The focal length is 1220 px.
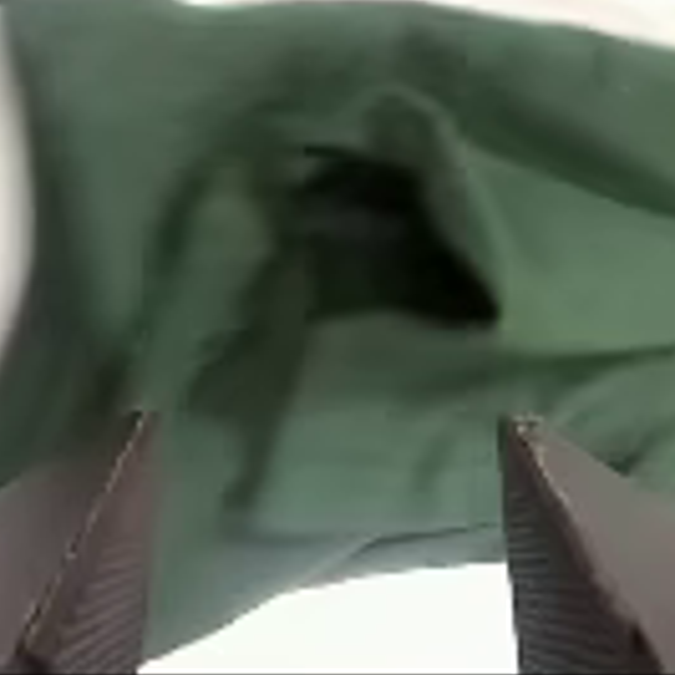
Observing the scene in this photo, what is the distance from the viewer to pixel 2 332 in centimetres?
27.0

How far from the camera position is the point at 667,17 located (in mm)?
349

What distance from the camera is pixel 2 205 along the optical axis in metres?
0.259

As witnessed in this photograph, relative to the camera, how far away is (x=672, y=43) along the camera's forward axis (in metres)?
0.353

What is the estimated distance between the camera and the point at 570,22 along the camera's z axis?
0.325 metres
